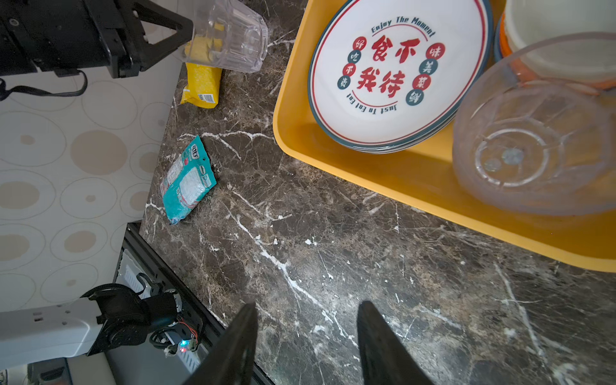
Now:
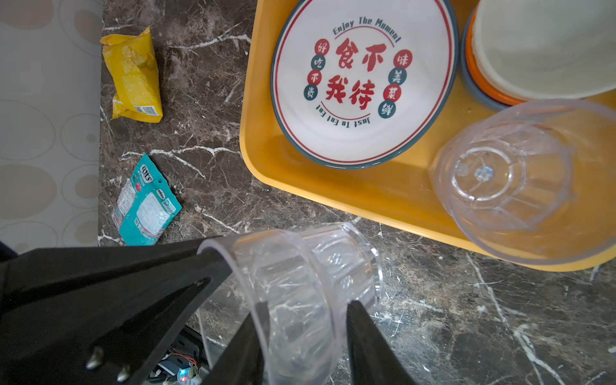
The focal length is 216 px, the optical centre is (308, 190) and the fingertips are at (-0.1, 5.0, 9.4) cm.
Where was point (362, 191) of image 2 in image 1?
[383, 179]
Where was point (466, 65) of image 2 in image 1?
[500, 55]
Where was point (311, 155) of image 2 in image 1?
[336, 136]
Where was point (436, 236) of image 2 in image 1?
[465, 221]
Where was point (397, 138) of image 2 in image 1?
[423, 122]
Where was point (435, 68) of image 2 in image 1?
[466, 58]
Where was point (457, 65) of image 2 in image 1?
[489, 53]
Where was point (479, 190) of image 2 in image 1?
[507, 175]
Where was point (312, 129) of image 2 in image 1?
[341, 113]
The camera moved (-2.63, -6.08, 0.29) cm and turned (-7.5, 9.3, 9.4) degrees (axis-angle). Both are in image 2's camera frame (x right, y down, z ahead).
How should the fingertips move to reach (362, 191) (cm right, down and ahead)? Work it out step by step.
In image 1: (383, 179)
Lens distortion: small
With the camera's turn undone = (383, 179) rotated by (7.5, -9.3, -9.4) degrees = (342, 142)
Parallax in y = 142 - 191 = -49 px
Pixels from centre = 142 - 190 = -48 px
Depth = (focal length * move down - pixels from centre * move ahead) / parallax = (216 * (-6.08) - (-48) * 0.29) / (-49) = (-1313.28 - (-13.92)) / (-49) = -1299.36 / (-49) = 26.5 cm
Right of the camera = (x - centre x) * depth / focal length = (362 - 308) * 26.5 / 216 = 6.6 cm
Down from the camera = (y - centre y) * depth / focal length = (191 - 190) * 26.5 / 216 = 0.1 cm
From the fingertips = (right, down, depth) - fingertips = (6.6, 0.1, 26.5) - (-0.1, 5.0, 9.4) = (6.7, -4.9, 17.1) cm
Between the fingers? no
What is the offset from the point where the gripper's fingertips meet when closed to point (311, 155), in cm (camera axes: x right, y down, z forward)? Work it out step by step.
In image 1: (336, 136)
Lens distortion: small
With the camera's turn undone = (336, 136) rotated by (7.5, -9.3, -9.4) degrees = (289, 104)
Parallax in y = 104 - 155 = -51 px
Pixels from centre = 104 - 190 = -86 px
Depth = (focal length * move down - pixels from centre * move ahead) / parallax = (216 * (-6.08) - (-86) * 0.29) / (-51) = (-1313.28 - (-24.94)) / (-51) = -1288.34 / (-51) = 25.3 cm
Right of the camera: about 0.4 cm
Down from the camera: about -3.8 cm
From the fingertips = (right, down, depth) - fingertips = (0.4, -3.8, 25.3) - (-0.1, 5.0, 9.4) = (0.5, -8.8, 15.9) cm
Between the fingers? no
